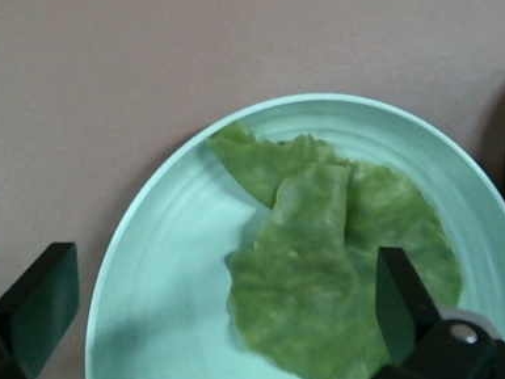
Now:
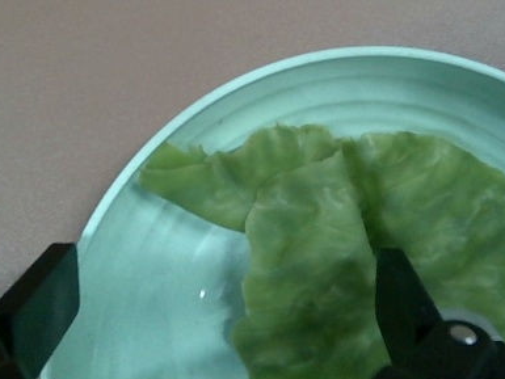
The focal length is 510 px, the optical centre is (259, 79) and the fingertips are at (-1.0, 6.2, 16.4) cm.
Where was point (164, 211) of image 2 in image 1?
[208, 172]
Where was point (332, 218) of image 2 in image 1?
[335, 205]
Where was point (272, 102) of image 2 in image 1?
[301, 117]
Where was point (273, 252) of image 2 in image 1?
[290, 213]
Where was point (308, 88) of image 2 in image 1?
[328, 115]
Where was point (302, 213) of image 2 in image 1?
[318, 195]
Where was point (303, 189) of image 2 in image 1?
[324, 181]
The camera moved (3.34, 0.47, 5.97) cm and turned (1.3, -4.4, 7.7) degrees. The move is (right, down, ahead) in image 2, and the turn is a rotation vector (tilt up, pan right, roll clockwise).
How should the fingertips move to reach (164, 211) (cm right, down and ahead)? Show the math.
Same point in image 1: (208, 172)
Lens distortion: small
With the camera's turn undone = (208, 172) rotated by (-1.3, 4.4, -7.7) degrees = (261, 187)
Disparity in x = 261 - 164 = 97 px
Pixels from centre = 261 - 259 = 2 px
Depth = (focal length * move right - pixels from centre * move ahead) / disparity = (510 * 3.34 - 2 * 5.97) / 97 = (1703.4 - 11.94) / 97 = 1691.46 / 97 = 17.4 cm
Right of the camera = (x - centre x) * depth / focal length = (164 - 259) * 17.4 / 510 = -3.2 cm
Down from the camera = (y - centre y) * depth / focal length = (211 - 79) * 17.4 / 510 = 4.5 cm
Offset = (right, down, depth) - fingertips = (-3.2, 4.5, 17.4) - (-1.0, 6.2, 16.4) = (-2.2, -1.7, 1.0) cm
Between the fingers? maybe
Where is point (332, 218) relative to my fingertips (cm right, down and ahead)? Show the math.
Same point in image 1: (335, 205)
Lens distortion: small
With the camera's turn undone = (335, 205) rotated by (-1.3, 4.4, -7.7) degrees = (393, 205)
Disparity in x = 393 - 332 = 61 px
Pixels from centre = 393 - 259 = 134 px
Depth = (focal length * move right - pixels from centre * move ahead) / disparity = (510 * 3.34 - 134 * 5.97) / 61 = (1703.4 - 799.98) / 61 = 903.42 / 61 = 14.8 cm
Right of the camera = (x - centre x) * depth / focal length = (332 - 259) * 14.8 / 510 = 2.1 cm
Down from the camera = (y - centre y) * depth / focal length = (218 - 79) * 14.8 / 510 = 4.0 cm
Offset = (right, down, depth) - fingertips = (2.1, 4.0, 14.8) - (-1.0, 6.2, 16.4) = (3.1, -2.2, -1.6) cm
Between the fingers? no
